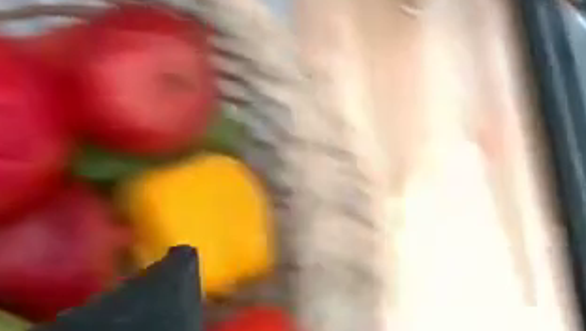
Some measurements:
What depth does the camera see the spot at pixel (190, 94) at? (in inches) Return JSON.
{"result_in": 12.1}
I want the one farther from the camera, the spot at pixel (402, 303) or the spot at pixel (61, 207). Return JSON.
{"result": "spot at pixel (402, 303)"}
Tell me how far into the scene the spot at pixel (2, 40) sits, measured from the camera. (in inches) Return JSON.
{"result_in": 10.5}
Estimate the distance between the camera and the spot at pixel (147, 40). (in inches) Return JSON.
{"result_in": 11.6}
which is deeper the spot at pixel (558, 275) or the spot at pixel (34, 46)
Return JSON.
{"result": "spot at pixel (558, 275)"}
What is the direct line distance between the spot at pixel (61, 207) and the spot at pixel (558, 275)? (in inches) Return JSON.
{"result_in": 15.7}
